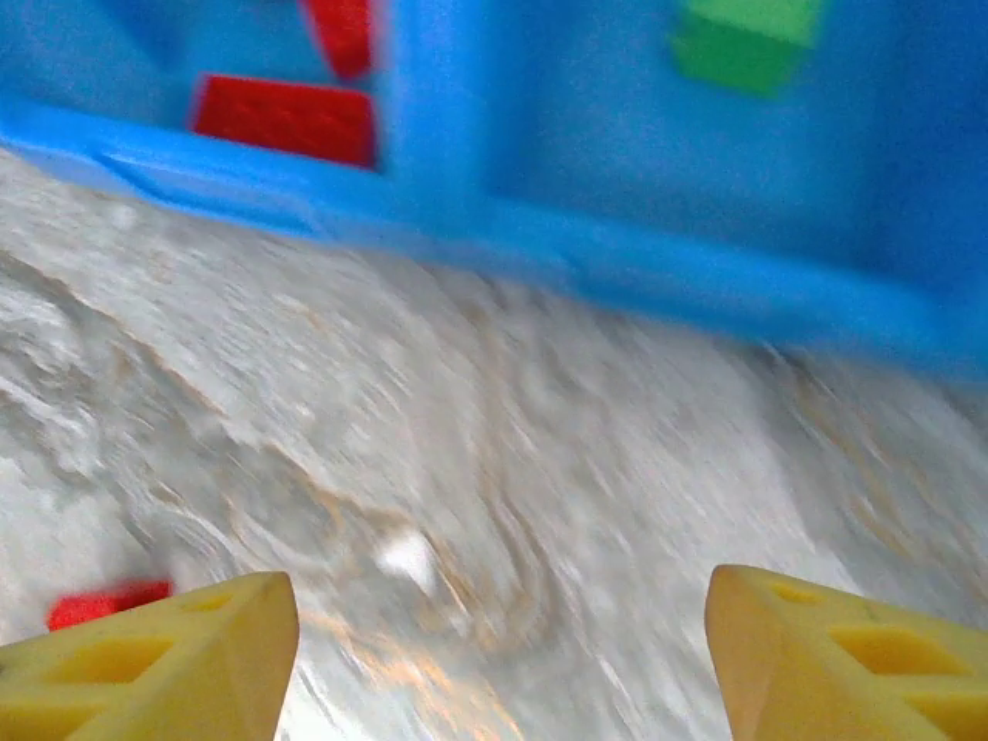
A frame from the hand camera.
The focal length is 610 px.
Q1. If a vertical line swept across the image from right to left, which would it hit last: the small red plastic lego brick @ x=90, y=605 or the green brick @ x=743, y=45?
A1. The small red plastic lego brick.

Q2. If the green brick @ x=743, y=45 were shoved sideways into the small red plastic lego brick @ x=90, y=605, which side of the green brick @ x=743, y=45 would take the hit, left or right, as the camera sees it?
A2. Left.

